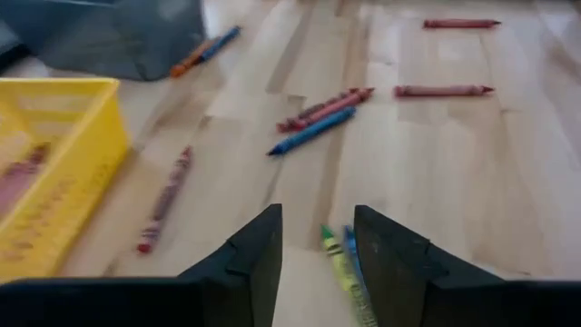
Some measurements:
If I want the fingers aimed exactly at the blue crayon at pixel x=336, y=118, how do I shift them without going forward, in centimeters? Round it.
Answer: 3 centimeters to the right / 1 centimeter up
If I want the fingers aimed exactly at the thin red wax crayon at pixel x=430, y=23, how do I shift them without going forward, in centimeters? Round it.
Answer: 16 centimeters to the right / 10 centimeters up
If I want the fingers aimed exactly at the yellow bin at pixel x=59, y=112, how do I shift them without going forward, in centimeters? Round it.
Answer: 20 centimeters to the left / 2 centimeters up
how far do the fingers have to go forward to get to the yellow bin at pixel x=59, y=112
(in centimeters) Round it.
Answer: 14 centimeters
Project the fingertip-to-blue crayon at pixel x=336, y=118 vector onto the approach axis: how long is it, in centimeters? Round it.
Answer: 16 centimeters
